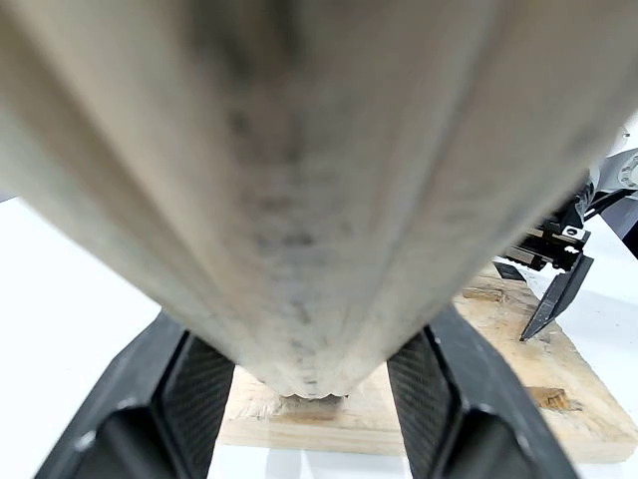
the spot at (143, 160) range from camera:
3.3 centimeters
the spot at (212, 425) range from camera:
7.2 centimeters
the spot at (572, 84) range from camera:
2.9 centimeters
